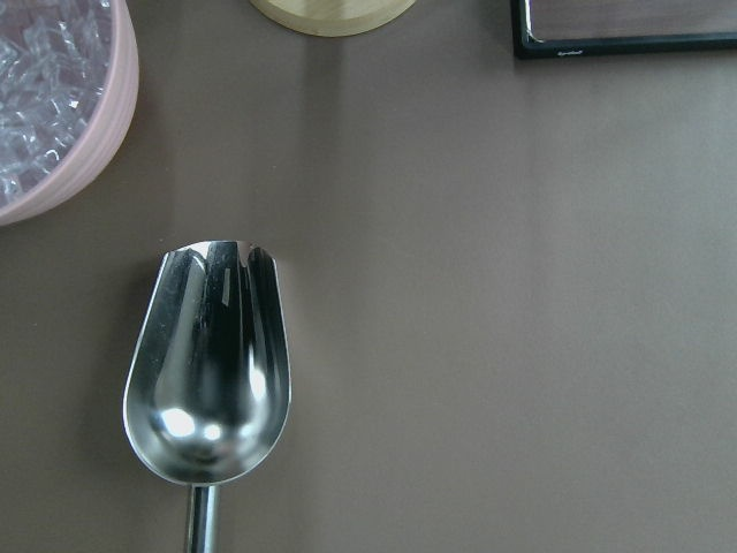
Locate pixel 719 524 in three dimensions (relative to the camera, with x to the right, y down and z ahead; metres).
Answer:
(0.231, 0.166, 0.351)

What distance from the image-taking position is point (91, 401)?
350 mm

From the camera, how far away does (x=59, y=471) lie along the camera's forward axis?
0.35m

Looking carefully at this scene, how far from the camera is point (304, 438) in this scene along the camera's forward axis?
0.35m

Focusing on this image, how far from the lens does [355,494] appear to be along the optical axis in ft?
1.15

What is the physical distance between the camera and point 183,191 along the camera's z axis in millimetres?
355

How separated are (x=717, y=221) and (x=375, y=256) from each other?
9.07 inches

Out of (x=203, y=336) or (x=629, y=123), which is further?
(x=629, y=123)

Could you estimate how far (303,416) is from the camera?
351mm

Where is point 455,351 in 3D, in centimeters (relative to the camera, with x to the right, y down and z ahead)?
(5.7, 5.1, 35.3)

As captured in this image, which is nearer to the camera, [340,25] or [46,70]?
[46,70]

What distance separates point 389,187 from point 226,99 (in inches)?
4.90

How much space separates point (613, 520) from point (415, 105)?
1.000 ft

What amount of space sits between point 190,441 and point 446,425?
0.530ft

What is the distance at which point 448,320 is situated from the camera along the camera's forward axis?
1.160ft

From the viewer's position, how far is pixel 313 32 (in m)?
0.36

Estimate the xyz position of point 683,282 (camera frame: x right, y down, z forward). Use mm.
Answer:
(209, 5, 355)

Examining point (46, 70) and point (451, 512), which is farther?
point (451, 512)

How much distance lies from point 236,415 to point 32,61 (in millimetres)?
241

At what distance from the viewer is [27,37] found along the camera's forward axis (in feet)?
1.02

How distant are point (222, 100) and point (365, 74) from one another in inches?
3.84
